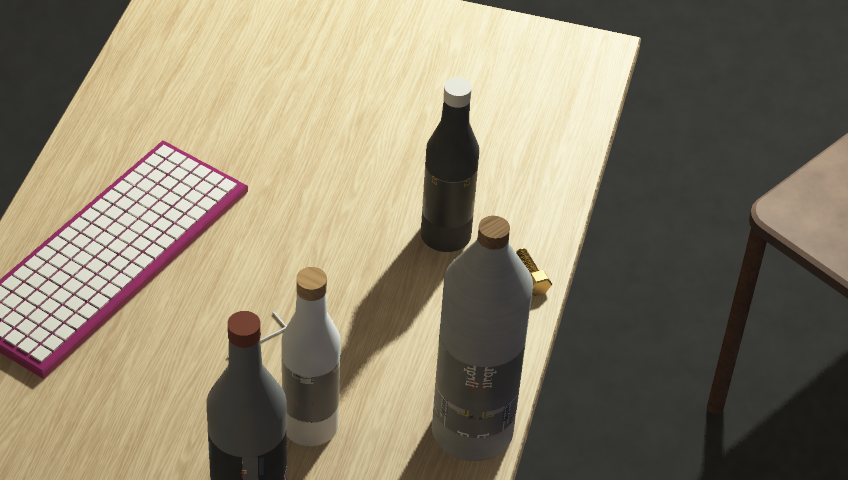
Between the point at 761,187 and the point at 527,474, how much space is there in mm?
816

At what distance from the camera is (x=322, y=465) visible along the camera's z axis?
200.1 cm

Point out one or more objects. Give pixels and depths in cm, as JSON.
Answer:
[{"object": "keyboard", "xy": [108, 254], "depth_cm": 216.9}, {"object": "bolt", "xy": [538, 275], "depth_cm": 216.8}]

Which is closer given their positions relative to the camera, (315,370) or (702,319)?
(315,370)

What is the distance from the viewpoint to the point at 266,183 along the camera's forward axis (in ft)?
7.494

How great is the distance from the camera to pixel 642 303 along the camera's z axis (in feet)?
10.911

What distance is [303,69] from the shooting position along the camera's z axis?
2.428m

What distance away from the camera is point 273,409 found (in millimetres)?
1796

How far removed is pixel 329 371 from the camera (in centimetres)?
193.9

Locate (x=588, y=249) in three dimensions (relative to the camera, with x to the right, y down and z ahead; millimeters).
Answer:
(294, 17, 3409)

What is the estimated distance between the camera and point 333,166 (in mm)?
2310

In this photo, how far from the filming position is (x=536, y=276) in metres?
2.167

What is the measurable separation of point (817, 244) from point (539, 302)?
0.774 metres

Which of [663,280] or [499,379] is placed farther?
[663,280]

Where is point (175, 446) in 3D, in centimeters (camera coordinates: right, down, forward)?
(-26.1, 21.7, 200.9)

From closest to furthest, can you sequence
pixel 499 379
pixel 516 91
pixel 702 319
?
pixel 499 379
pixel 516 91
pixel 702 319

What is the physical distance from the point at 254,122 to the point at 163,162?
0.140 meters

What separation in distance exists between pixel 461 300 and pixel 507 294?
0.045 meters
